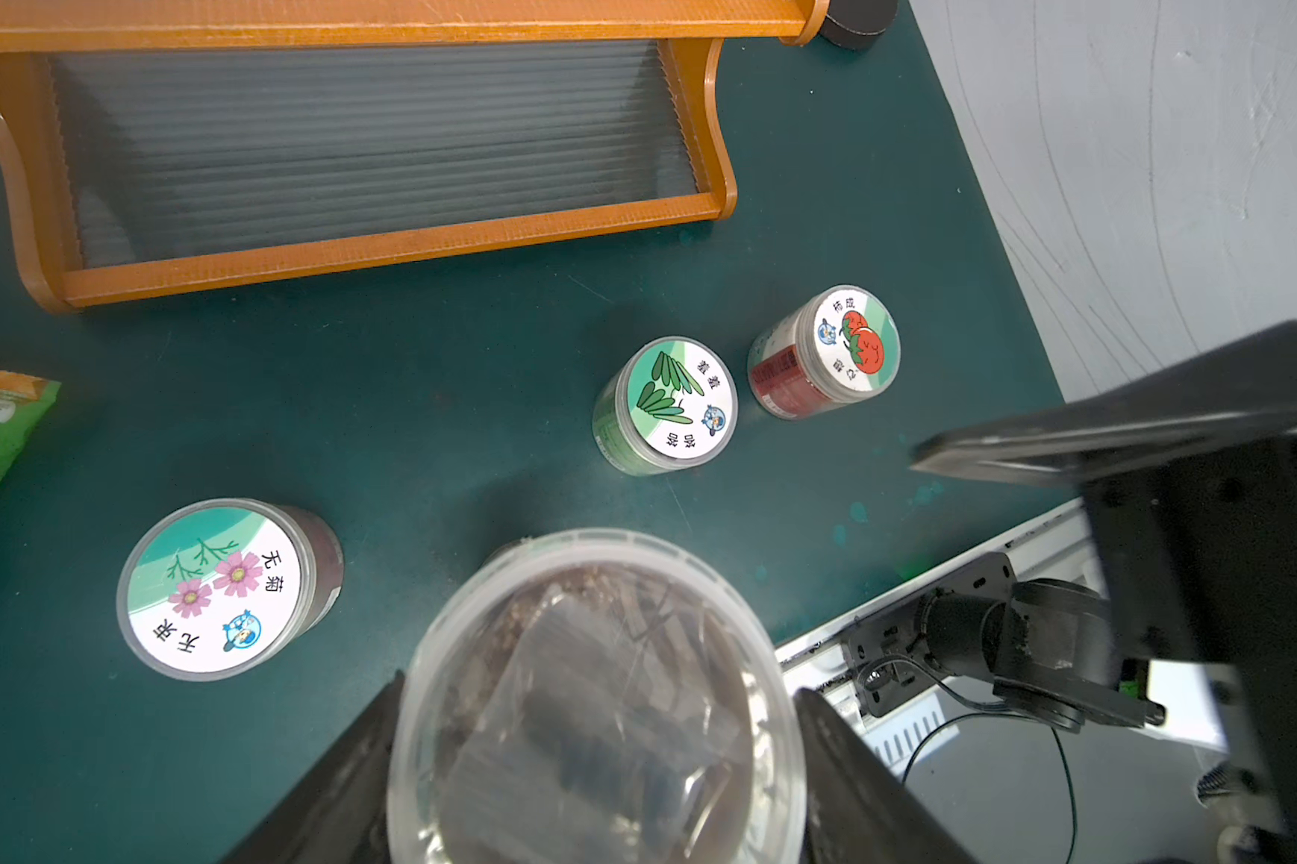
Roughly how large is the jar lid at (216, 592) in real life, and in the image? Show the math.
Real size ≈ 8.1 cm
Edge pixels: (188, 507), (242, 670)
Size in pixels = sqrt((242 - 188)^2 + (670 - 507)^2) = 172 px
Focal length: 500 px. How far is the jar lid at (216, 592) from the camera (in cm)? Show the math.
Distance = focal length * real size / size in pixels = 500 * 8.1 / 172 = 23.5 cm
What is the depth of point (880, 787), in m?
0.070
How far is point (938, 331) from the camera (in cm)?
51.4
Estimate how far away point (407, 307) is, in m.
0.382
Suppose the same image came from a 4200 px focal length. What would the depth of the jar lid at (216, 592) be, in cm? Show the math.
Distance = focal length * real size / size in pixels = 4200 * 8.1 / 172 = 197.8 cm
